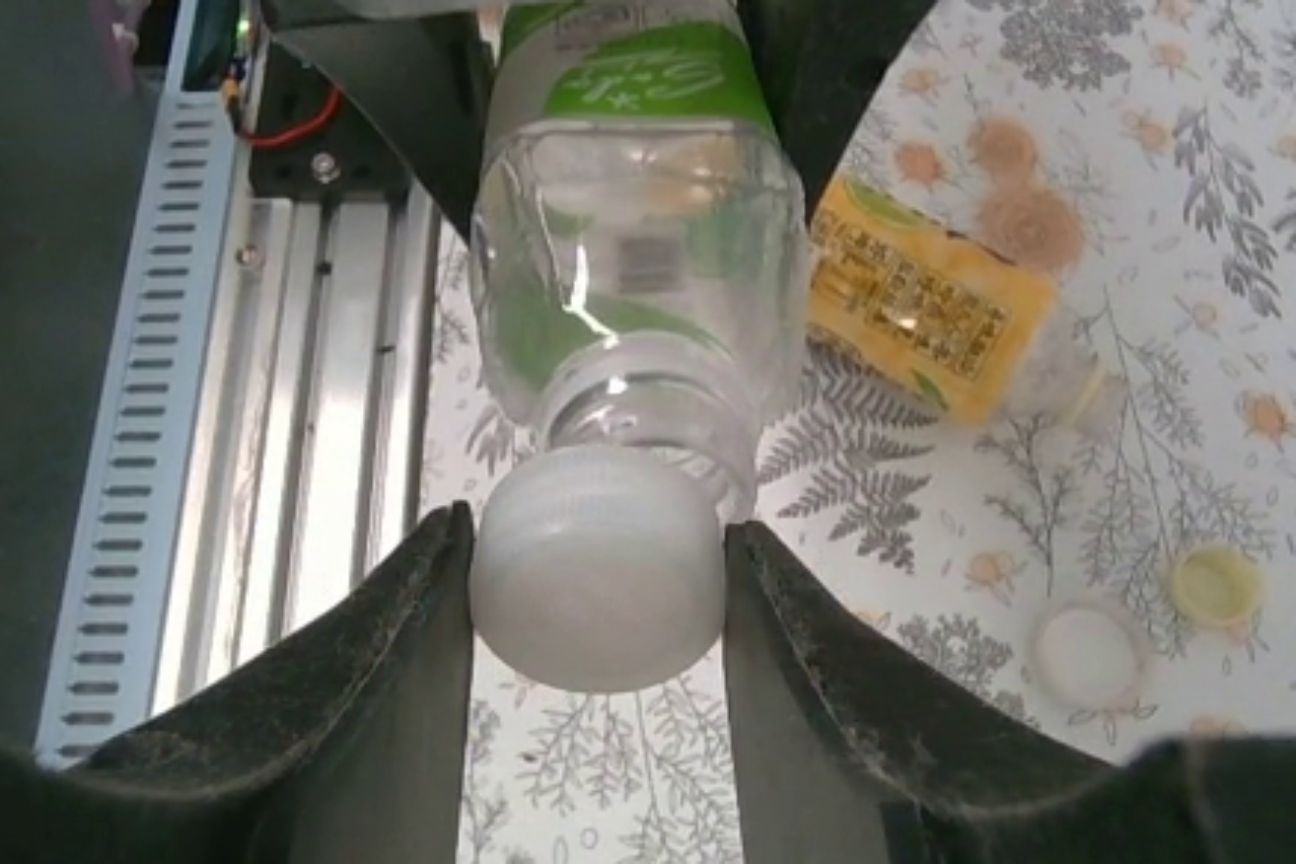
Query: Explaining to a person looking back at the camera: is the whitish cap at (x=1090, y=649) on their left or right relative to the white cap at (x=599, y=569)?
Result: left
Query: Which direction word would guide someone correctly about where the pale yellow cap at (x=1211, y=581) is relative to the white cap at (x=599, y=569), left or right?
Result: right
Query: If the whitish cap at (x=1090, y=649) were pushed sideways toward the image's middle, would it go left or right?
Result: left
